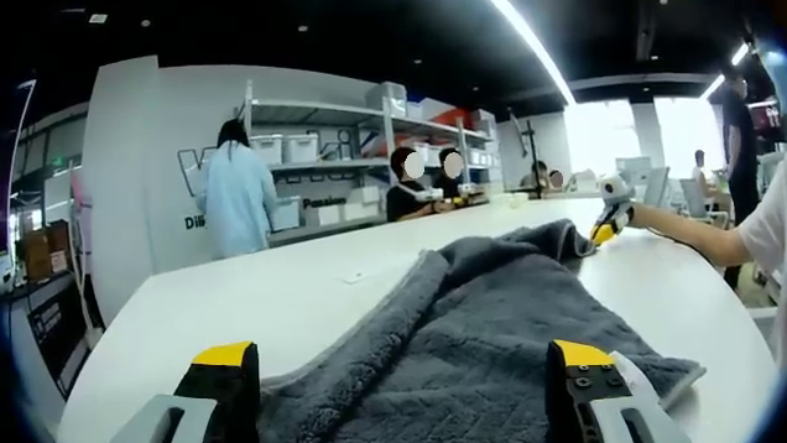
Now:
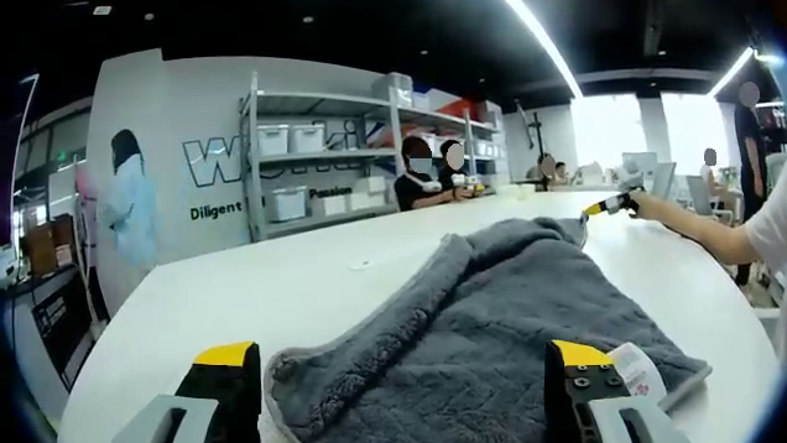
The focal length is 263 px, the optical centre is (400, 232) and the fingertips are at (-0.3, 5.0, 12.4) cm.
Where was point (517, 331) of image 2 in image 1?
[496, 346]
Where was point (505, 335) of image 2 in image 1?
[483, 353]
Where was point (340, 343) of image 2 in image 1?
[312, 368]
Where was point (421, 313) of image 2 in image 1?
[396, 338]
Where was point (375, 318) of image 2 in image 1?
[348, 341]
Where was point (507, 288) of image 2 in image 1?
[484, 305]
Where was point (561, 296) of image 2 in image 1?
[539, 311]
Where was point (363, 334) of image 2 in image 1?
[335, 360]
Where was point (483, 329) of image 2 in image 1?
[459, 348]
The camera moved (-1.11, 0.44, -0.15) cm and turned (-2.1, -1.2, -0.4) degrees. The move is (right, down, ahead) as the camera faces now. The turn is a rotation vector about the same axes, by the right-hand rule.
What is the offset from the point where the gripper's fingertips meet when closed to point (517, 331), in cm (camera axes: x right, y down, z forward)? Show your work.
Match in image 1: (496, 346)
Lens distortion: too large to triangulate
Depth ≈ 17.0 cm
Right of the camera ≈ 8.6 cm
Down from the camera ≈ 7.3 cm
From the fingertips = (right, down, depth) − fingertips = (8.6, 7.3, 17.0) − (-0.3, 5.0, 12.4) = (8.9, 2.3, 4.6) cm
Would the fingertips close on that exact spot? no
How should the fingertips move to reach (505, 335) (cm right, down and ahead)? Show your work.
Match in image 1: (483, 353)
Lens distortion: too large to triangulate
Depth ≈ 17.0 cm
Right of the camera ≈ 7.6 cm
Down from the camera ≈ 7.5 cm
From the fingertips = (right, down, depth) − fingertips = (7.6, 7.5, 17.0) − (-0.3, 5.0, 12.4) = (7.9, 2.5, 4.6) cm
Would the fingertips close on that exact spot? no
